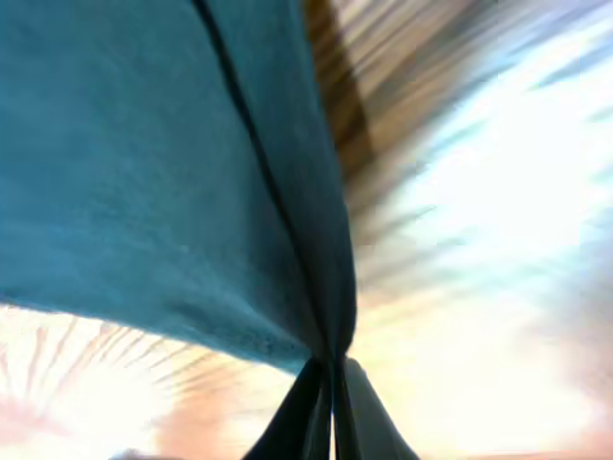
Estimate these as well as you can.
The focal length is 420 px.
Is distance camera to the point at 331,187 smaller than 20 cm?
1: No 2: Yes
2
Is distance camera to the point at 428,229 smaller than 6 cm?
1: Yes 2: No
2
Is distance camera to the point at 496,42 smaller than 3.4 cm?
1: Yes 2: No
2
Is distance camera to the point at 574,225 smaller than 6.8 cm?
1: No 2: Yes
1
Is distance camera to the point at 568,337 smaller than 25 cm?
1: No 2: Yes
2
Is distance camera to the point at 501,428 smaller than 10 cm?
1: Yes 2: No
2
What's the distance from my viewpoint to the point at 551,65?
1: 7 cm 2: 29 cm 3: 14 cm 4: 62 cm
1
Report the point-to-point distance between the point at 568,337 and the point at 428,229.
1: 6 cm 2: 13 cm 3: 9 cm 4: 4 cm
1
